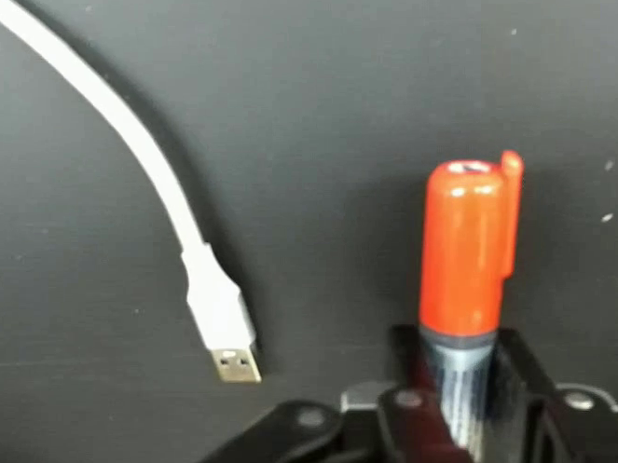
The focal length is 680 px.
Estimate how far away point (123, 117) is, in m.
0.155
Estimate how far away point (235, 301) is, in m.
0.174
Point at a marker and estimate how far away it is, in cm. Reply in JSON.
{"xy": [474, 188], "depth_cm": 14.1}
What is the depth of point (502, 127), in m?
0.163
